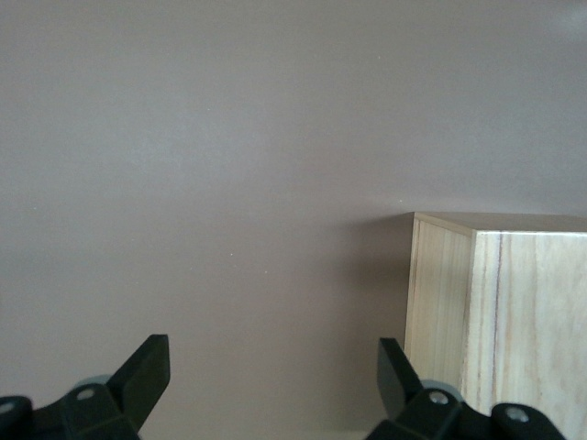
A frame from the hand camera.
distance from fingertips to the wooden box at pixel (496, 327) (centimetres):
34.6
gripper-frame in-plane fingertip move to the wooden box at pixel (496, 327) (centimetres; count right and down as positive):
24.0, 7.8
